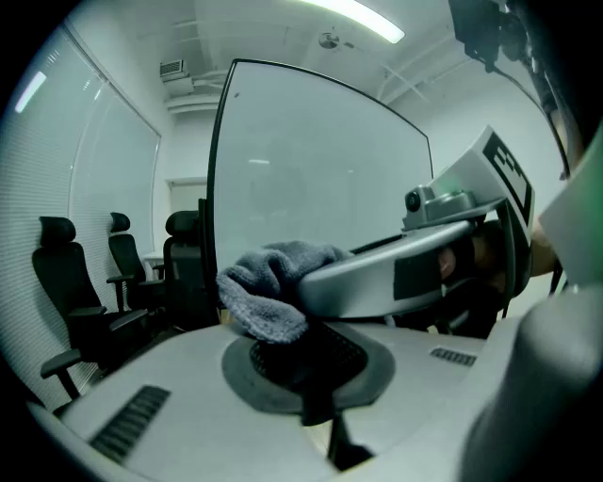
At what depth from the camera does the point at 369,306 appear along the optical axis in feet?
0.217

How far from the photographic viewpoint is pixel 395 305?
6.0 cm
